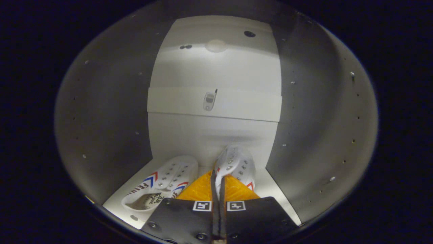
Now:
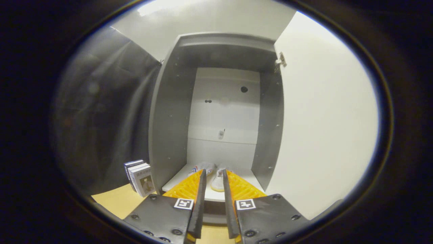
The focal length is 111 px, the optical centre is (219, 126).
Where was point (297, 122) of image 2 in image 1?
out of view
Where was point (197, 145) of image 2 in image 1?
[165, 126]
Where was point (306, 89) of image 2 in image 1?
out of view
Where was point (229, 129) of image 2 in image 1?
[226, 91]
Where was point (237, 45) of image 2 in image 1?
out of view
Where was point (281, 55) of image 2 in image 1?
out of view
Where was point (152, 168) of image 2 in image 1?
out of view
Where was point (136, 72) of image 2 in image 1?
out of view
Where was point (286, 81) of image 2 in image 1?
out of view
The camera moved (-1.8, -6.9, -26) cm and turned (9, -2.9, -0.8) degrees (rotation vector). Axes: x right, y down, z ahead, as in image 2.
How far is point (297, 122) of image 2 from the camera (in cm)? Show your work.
In image 1: out of view, so can't triangulate
Estimated depth ≈ 19.1 cm
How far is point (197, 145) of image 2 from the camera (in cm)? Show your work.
In image 1: (165, 126)
Lens distortion: too large to triangulate
Estimated depth ≈ 52.5 cm
